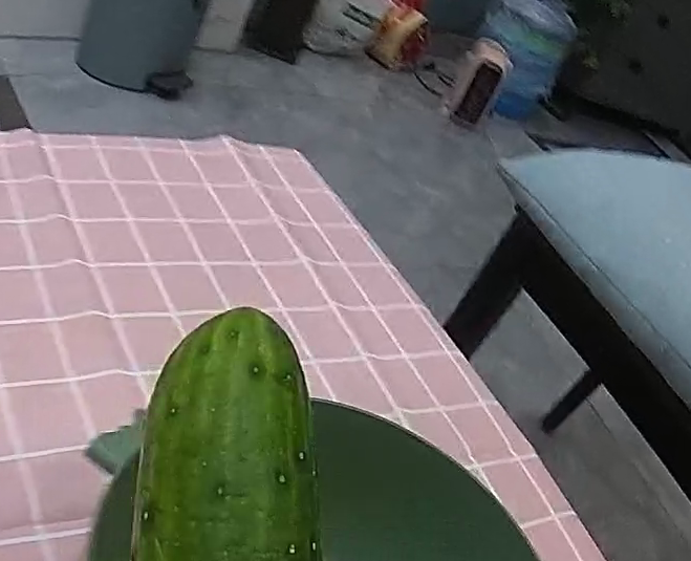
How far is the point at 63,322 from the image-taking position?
41.8cm

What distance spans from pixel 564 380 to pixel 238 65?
110.2 cm

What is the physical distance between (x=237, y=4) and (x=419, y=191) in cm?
64.1

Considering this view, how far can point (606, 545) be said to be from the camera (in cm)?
109.1

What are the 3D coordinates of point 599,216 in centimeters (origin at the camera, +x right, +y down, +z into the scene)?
(21.9, -6.1, 65.3)

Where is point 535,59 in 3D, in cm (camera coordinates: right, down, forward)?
(58.7, -69.3, 230.1)

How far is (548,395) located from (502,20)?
1.409m

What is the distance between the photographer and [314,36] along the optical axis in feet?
7.007

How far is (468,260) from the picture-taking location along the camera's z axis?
63.42 inches

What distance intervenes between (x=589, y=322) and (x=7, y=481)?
20.48 inches

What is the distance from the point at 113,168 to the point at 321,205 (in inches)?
6.66

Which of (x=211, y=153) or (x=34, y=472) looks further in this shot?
(x=211, y=153)

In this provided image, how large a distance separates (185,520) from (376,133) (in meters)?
1.834

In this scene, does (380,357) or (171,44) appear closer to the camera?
(380,357)

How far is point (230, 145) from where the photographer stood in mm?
648

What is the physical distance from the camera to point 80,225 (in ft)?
1.612

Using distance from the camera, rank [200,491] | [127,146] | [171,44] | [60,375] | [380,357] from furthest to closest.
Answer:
[171,44] → [127,146] → [380,357] → [60,375] → [200,491]

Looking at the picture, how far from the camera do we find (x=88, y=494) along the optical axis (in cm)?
33.7

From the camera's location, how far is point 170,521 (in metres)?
0.131

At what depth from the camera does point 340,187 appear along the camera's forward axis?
1.618m

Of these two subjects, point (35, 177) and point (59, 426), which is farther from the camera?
point (35, 177)

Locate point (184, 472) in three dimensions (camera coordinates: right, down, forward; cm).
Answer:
(-2.9, 3.4, 13.6)

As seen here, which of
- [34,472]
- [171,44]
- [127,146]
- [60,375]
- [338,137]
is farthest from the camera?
[338,137]
